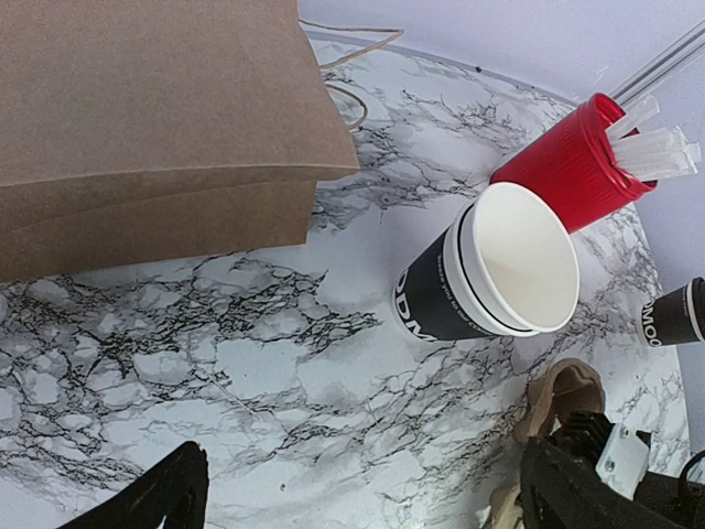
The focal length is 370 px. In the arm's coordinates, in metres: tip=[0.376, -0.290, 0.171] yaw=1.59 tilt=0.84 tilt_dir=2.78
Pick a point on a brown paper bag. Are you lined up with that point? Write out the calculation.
Brown paper bag: at (174, 127)
Spot straight below the gripper: (272, 424)
Gap right in the picture ≈ -0.074 m
Gap up in the picture ≈ 0.133 m
Picture right, in the arm's axes = (cos(yaw), sin(yaw)) = (cos(1.59), sin(1.59)) = (-0.019, 1.000)
Picture up, in the arm's axes = (-sin(yaw), cos(yaw)) = (-1.000, -0.019)
Move = gap right · picture right + gap up · picture up = -0.074 · (-0.019, 1.000) + 0.133 · (-1.000, -0.019) = (-0.132, -0.077) m
Target = tip + move = (0.376, -0.290) + (-0.132, -0.077) = (0.244, -0.367) m
Distance to move = √((-0.132)² + (-0.077)²) = 0.153 m
Lined up (within 0.02 m)? 0.153 ≥ 0.02, so no
